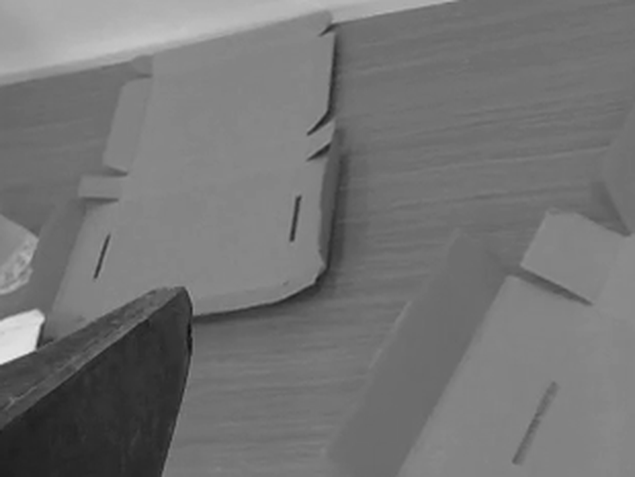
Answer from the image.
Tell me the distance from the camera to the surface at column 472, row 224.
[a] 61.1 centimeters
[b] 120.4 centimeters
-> a
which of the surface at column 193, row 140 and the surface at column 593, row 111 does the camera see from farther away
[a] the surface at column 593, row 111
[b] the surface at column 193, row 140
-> b
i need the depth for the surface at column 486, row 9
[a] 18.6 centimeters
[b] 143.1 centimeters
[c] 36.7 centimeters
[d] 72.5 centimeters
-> d
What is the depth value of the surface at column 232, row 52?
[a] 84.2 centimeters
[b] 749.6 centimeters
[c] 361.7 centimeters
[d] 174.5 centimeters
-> a
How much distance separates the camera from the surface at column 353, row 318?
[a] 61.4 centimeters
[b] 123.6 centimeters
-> a
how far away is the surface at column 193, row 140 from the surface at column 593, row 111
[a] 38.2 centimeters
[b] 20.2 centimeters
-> a
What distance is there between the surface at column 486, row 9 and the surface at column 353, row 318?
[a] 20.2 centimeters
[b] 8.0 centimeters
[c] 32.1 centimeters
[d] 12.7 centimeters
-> c
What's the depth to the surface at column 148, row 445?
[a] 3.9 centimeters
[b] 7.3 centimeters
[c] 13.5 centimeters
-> c
